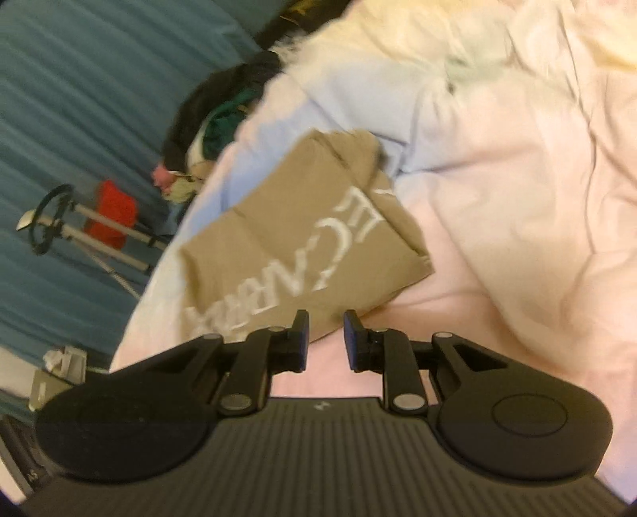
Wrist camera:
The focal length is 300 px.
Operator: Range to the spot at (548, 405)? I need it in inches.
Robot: approximately 1.7 inches
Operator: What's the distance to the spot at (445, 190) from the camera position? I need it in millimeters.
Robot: approximately 192 millimeters
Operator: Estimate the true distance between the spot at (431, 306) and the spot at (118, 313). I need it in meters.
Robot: approximately 1.808 meters
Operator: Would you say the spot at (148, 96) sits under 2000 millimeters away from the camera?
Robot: yes
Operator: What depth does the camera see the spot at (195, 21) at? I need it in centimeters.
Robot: approximately 98.6 centimeters
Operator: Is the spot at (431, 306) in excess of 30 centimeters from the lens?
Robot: no
